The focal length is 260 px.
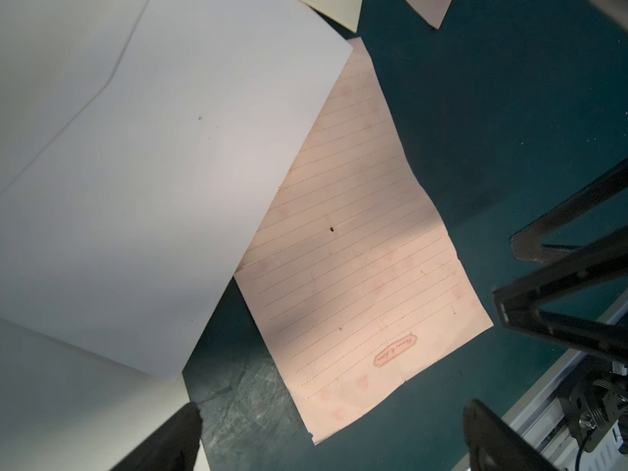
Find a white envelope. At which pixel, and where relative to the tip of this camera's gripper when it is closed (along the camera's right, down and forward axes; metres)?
[121,183], offset (-0.102, -0.081, 0.050)

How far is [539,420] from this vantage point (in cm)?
21.3

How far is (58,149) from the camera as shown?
5.33 inches

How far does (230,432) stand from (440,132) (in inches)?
9.30

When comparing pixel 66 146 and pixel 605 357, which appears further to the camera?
pixel 66 146

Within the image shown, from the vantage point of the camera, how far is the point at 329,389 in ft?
0.535

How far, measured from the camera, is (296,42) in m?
0.172

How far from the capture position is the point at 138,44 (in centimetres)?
14.8

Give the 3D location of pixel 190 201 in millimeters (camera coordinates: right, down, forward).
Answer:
(-66, -16, 149)

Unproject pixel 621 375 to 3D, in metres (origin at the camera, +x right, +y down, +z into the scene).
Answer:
(0.310, 0.130, 0.234)

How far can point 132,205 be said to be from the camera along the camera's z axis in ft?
0.464

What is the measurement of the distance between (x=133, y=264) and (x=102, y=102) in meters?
0.076

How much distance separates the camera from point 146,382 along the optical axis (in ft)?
0.449

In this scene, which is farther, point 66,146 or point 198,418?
point 66,146

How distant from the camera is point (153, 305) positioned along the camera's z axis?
140mm

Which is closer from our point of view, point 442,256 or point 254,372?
point 254,372

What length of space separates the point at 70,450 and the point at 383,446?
0.175m

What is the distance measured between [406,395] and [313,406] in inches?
2.75
